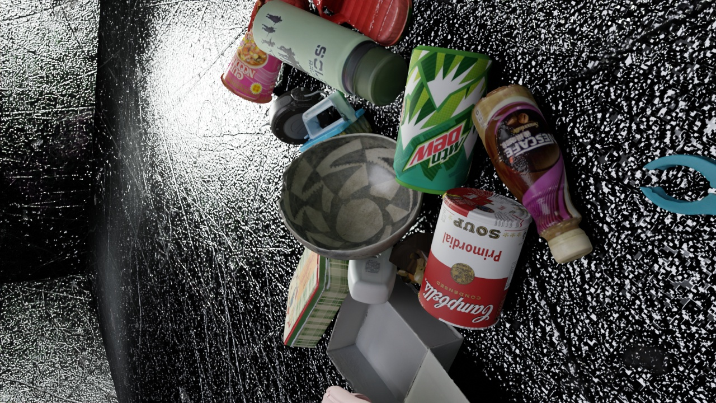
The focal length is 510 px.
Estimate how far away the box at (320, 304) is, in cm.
74.9
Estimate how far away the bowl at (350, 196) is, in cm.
64.1
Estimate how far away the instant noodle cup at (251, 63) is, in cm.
88.7
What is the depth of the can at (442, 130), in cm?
54.4
